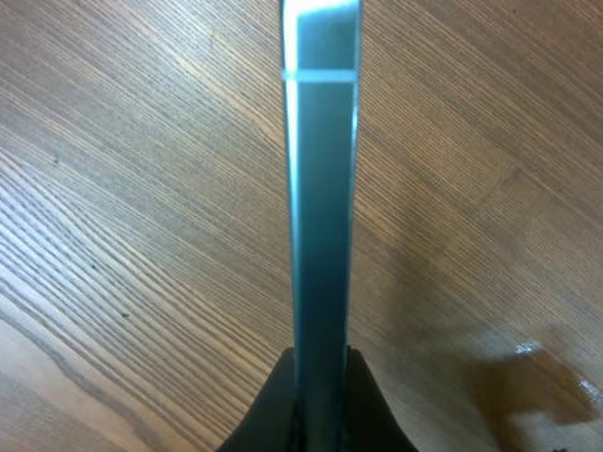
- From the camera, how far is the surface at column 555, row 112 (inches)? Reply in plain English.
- The image puts the surface at column 555, row 112 at a depth of 11.0 in.
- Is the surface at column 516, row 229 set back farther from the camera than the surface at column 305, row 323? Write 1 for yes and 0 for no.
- 1
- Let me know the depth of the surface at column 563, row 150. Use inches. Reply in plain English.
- The surface at column 563, row 150 lies at roughly 11.2 in from the camera.
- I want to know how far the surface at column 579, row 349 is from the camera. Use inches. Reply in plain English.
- The depth of the surface at column 579, row 349 is 12.2 in.
